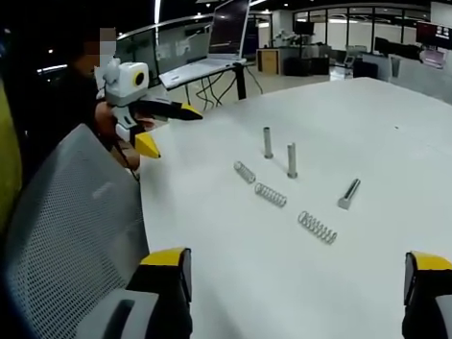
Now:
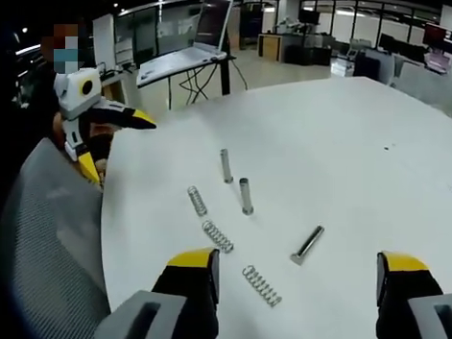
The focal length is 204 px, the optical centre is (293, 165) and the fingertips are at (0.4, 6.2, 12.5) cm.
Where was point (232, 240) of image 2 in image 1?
[284, 197]
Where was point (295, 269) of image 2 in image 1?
[343, 211]
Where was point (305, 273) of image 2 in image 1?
[352, 213]
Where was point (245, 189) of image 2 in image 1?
[292, 153]
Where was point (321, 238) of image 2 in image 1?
[359, 188]
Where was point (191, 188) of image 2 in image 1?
[237, 163]
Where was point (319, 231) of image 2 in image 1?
[356, 183]
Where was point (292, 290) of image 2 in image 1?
[343, 227]
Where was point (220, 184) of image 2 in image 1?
[262, 160]
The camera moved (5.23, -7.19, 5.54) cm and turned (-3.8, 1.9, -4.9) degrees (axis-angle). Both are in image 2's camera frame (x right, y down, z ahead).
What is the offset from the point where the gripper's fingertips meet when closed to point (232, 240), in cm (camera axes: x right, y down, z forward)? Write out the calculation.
Match in image 1: (284, 197)
Lens distortion: too large to triangulate
Estimated depth ~ 24.1 cm
Right of the camera ~ -7.8 cm
Down from the camera ~ 9.7 cm
Offset = (right, down, depth) - fingertips = (-7.8, 9.7, 24.1) - (0.4, 6.2, 12.5) = (-8.2, 3.5, 11.6) cm
If I closed now, would that point be between the fingertips? no
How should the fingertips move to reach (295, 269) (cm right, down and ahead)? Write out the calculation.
Match in image 1: (343, 211)
Lens distortion: too large to triangulate
Estimated depth ~ 21.7 cm
Right of the camera ~ 0.2 cm
Down from the camera ~ 12.2 cm
Offset = (right, down, depth) - fingertips = (0.2, 12.2, 21.7) - (0.4, 6.2, 12.5) = (-0.2, 6.0, 9.2) cm
If I closed now, would that point be between the fingertips? no
